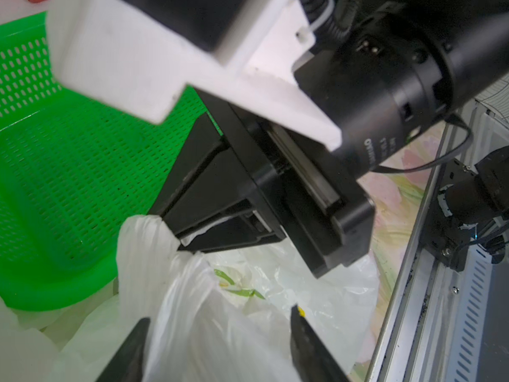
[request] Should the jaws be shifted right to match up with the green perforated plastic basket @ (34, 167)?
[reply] No
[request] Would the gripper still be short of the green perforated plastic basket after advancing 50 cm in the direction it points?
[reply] No
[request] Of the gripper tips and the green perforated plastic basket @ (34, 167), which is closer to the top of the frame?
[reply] The green perforated plastic basket @ (34, 167)
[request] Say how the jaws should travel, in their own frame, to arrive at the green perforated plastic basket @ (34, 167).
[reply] Left 22.1 cm; down 6.0 cm; forward 24.1 cm
